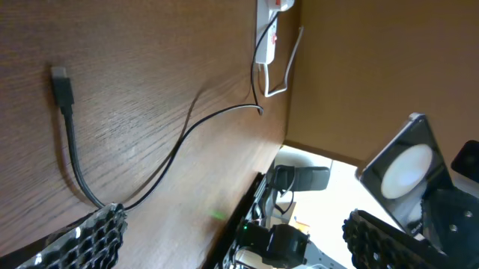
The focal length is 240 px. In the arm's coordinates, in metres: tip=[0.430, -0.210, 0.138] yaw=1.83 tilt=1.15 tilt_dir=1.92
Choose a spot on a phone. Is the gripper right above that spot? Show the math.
Phone: at (405, 172)
Going straight down, the gripper lands at: (19, 148)
Gap right in the picture ≈ 0.157 m
Gap up in the picture ≈ -0.039 m
Picture right, in the arm's axes = (cos(yaw), sin(yaw)) = (cos(1.83), sin(1.83)) = (-0.256, 0.967)
Picture up, in the arm's axes = (-sin(yaw), cos(yaw)) = (-0.967, -0.256)
Move = gap right * picture right + gap up * picture up = 0.157 * (-0.256, 0.967) + (-0.039) * (-0.967, -0.256) = (-0.002, 0.162) m
Target = tip + move = (0.430, -0.210) + (-0.002, 0.162) = (0.428, -0.048) m
Distance to move = sqrt((-0.002)^2 + 0.162^2) = 0.162 m
Lined up (within 0.02 m)? 0.162 >= 0.02, so no
